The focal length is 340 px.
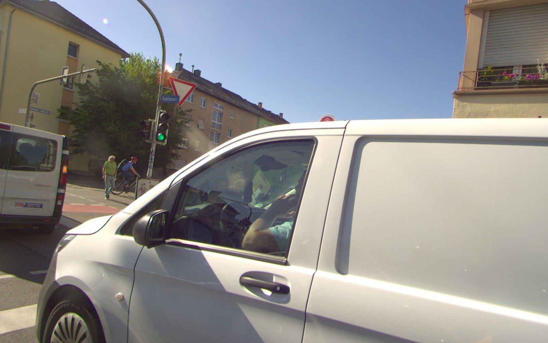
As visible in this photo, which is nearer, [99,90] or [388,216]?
[388,216]

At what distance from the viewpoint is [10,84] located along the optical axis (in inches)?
1044

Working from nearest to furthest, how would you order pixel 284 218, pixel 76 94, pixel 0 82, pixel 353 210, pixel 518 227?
pixel 518 227
pixel 353 210
pixel 284 218
pixel 0 82
pixel 76 94

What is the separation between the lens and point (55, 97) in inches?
1155

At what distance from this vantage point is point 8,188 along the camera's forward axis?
5.68 metres

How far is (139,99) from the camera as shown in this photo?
29482 mm

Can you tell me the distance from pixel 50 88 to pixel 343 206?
34.2 meters

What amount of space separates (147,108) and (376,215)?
89.8ft

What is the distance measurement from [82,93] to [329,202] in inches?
1211

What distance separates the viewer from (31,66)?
2771 cm

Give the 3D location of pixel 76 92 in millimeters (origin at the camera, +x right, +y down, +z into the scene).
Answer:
(-17773, -6840, 30789)

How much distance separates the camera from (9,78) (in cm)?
2654

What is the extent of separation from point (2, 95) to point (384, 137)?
109 ft

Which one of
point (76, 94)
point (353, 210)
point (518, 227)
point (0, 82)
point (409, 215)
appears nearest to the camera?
point (518, 227)

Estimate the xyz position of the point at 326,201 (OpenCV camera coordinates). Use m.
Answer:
(0.23, 0.13, 1.44)

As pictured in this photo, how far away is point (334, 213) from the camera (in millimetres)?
1625

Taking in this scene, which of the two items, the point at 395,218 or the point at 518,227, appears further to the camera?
the point at 395,218

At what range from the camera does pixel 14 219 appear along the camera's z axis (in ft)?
18.5

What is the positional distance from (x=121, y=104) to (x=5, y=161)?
75.5 feet

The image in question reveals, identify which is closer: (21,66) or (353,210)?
(353,210)

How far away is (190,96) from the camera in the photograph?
10105 millimetres

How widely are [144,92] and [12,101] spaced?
10.3 meters

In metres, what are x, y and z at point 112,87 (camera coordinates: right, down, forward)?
(-12.61, -6.31, 26.71)
